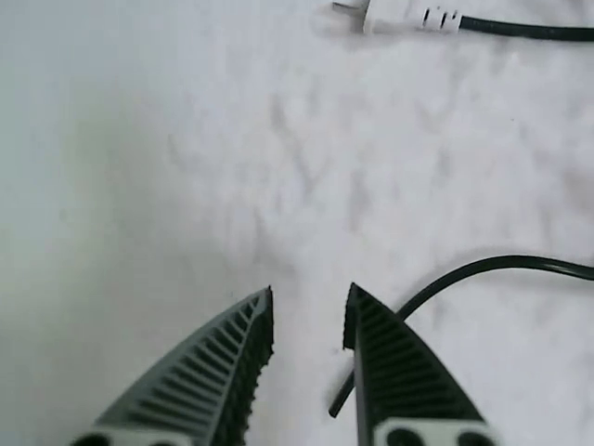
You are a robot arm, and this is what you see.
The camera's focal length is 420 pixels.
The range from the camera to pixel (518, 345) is 15.3cm.
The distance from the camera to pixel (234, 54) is 19.3cm.
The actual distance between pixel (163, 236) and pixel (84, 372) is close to 6.9cm.
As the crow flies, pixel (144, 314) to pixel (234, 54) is 12.4cm.
